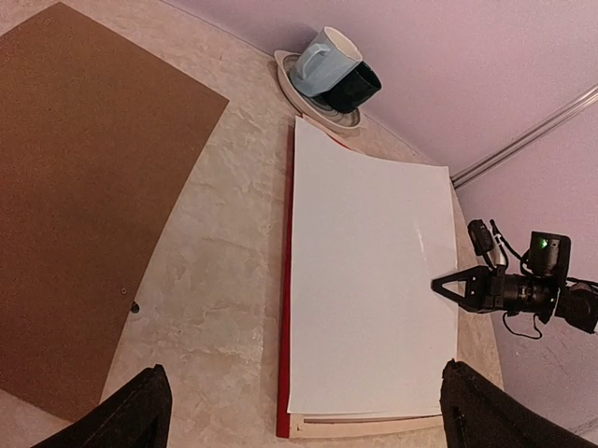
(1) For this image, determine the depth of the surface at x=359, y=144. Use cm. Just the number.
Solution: 60.6
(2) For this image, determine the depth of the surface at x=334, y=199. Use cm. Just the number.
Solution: 44.2
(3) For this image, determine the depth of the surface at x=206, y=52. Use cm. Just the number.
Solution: 44.6
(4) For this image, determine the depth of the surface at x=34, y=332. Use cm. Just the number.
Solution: 17.5
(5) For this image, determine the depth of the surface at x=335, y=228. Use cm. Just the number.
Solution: 41.9
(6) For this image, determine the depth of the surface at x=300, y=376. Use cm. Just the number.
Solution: 29.8
